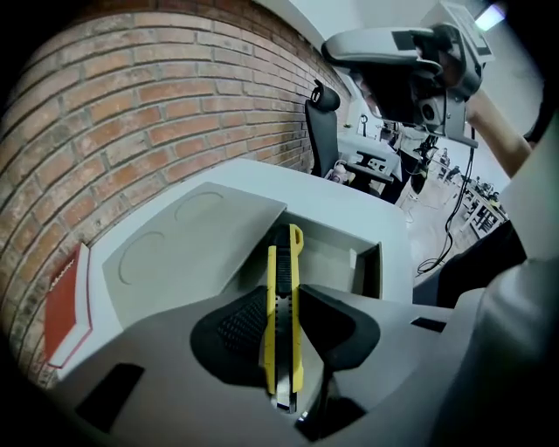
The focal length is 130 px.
What distance separates the knife near (285,263) from the camera in centimetres? A rough figure will do.
Answer:
approx. 11 centimetres
how far apart the surface at (224,128) and the knife near (285,263)
Use centimetres. A rough figure will do.
Answer:
approx. 50 centimetres
Is the surface at (347,227) in front of the surface at (201,253), as seen from the camera? Return a boolean.
Answer:
false
